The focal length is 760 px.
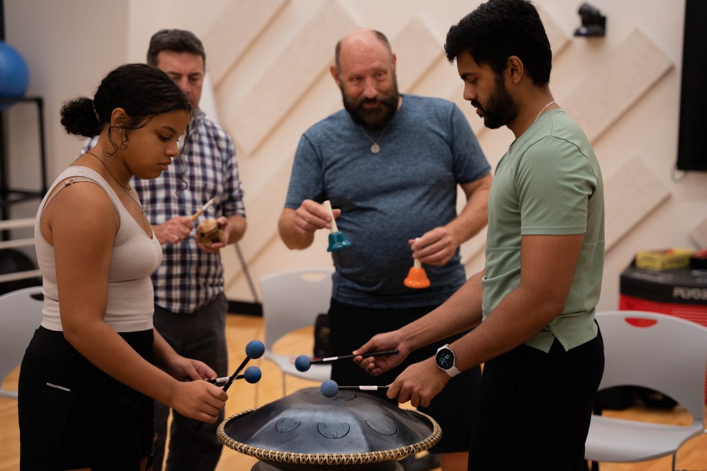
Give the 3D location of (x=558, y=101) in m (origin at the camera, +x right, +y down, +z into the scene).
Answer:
(1.20, -0.79, 4.45)

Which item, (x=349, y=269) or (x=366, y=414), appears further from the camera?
(x=349, y=269)

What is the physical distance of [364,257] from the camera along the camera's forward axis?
7.73 feet

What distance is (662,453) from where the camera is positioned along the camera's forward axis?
2.30 meters

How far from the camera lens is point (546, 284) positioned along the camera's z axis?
1.45 metres

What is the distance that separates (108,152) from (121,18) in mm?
3964

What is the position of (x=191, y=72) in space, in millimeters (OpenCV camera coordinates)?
(-529, -534, 2477)

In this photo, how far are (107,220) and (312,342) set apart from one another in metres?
3.54

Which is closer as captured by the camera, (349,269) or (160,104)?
(160,104)

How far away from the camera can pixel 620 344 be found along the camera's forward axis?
250 cm

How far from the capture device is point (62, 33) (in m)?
5.69

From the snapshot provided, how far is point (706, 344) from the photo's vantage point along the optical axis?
239cm

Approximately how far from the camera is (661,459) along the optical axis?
10.6 feet

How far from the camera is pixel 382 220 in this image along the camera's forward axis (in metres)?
2.36

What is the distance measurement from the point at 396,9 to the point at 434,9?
0.28 metres

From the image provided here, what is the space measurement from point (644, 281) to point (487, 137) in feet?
4.66

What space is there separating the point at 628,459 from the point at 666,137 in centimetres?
249

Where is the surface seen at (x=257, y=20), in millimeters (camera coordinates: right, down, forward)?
(-689, -1539, 5430)

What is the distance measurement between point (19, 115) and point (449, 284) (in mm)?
5027

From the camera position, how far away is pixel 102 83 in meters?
1.65

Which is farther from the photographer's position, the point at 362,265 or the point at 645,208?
the point at 645,208

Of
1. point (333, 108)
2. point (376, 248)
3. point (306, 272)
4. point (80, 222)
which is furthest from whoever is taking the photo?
point (333, 108)

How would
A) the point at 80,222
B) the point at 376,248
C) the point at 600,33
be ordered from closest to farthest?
the point at 80,222 < the point at 376,248 < the point at 600,33
